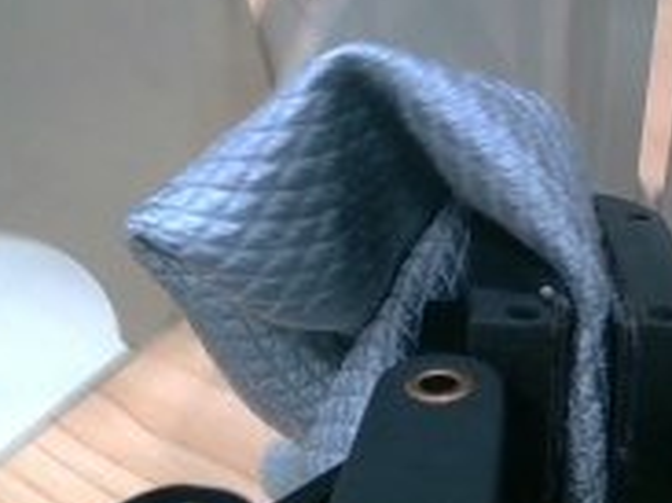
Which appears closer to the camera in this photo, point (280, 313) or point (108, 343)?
point (280, 313)

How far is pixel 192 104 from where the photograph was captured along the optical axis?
215 mm

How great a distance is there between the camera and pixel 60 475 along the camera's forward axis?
23.3 centimetres

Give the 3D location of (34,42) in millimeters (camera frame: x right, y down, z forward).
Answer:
(-58, -41, 171)

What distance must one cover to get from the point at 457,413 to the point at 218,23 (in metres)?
0.17

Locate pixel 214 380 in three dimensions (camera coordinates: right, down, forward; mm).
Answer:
(-33, 37, 244)

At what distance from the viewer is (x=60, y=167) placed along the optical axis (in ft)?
0.61

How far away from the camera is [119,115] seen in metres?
0.20

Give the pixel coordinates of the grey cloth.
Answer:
[350, 207]

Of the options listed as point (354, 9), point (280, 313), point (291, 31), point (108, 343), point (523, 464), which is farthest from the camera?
point (108, 343)

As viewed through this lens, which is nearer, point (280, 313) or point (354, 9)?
point (280, 313)

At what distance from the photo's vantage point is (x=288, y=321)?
4.10 inches

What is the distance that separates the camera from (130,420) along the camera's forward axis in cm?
24.1

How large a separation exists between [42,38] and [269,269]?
0.10m

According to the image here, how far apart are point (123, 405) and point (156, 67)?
0.326 feet

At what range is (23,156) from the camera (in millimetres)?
177

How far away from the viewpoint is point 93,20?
0.593 feet
